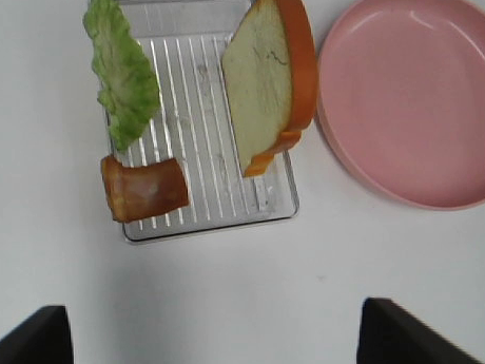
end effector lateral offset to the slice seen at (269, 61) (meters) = right: 0.042
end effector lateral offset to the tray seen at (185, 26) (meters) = left: 0.018
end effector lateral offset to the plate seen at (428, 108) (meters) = right: 0.205
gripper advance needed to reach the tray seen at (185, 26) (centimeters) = 36.9
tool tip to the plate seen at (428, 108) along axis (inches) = 14.9
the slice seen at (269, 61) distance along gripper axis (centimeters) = 25.5
